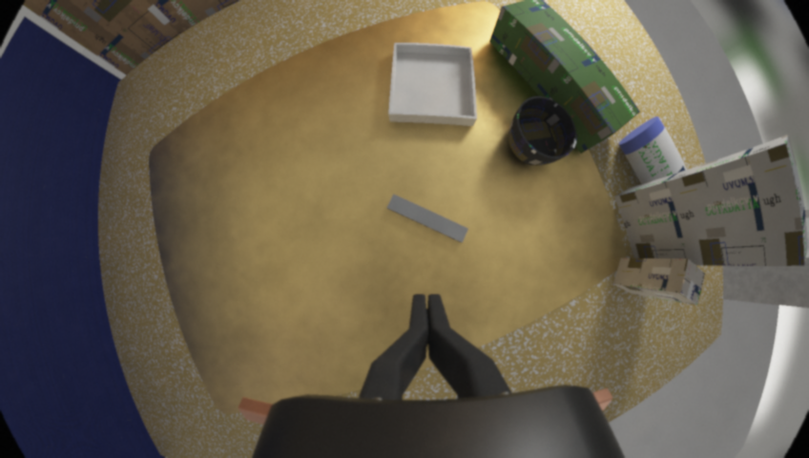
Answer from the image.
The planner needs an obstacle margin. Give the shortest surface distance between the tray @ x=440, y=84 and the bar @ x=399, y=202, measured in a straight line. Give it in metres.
0.081 m
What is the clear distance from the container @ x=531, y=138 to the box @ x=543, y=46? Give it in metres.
0.016 m
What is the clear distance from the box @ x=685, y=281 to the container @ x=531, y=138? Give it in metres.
0.146 m
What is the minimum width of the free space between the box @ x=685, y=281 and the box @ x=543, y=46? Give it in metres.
0.136 m
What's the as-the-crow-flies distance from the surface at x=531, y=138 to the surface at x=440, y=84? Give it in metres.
0.119 m
